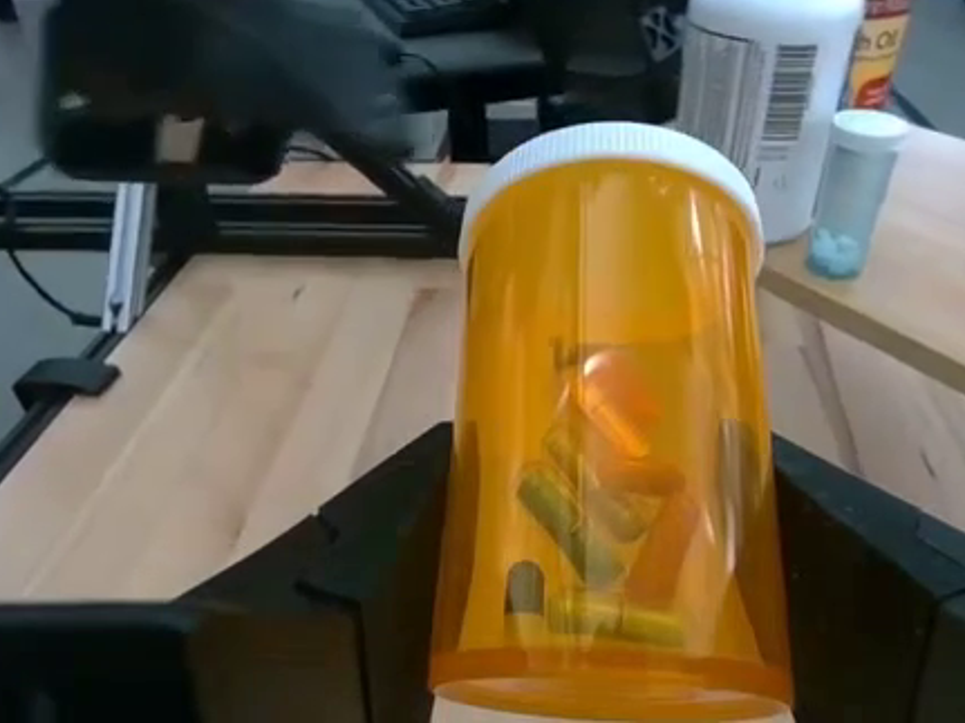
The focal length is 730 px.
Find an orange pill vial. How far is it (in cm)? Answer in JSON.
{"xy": [612, 612], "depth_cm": 6.7}
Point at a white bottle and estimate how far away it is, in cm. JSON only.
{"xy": [775, 3], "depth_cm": 25.4}
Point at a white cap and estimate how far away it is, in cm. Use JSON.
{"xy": [607, 139], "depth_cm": 9.3}
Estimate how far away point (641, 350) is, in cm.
8.1
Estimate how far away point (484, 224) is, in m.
0.101
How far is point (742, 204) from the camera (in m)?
0.097
